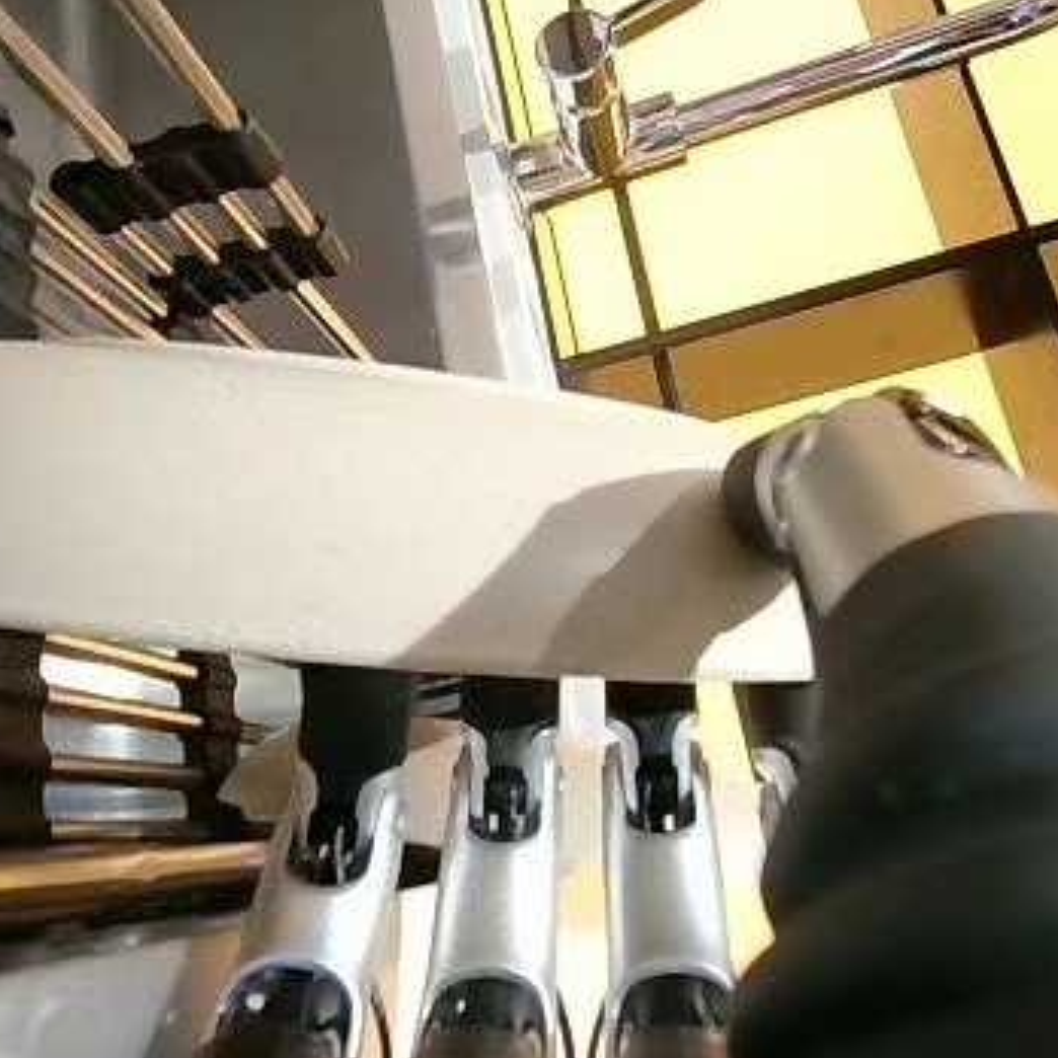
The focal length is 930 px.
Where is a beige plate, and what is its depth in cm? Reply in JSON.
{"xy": [287, 509], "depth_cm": 9.8}
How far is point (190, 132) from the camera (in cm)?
26.0
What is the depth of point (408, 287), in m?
0.476
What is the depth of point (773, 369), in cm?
58.7
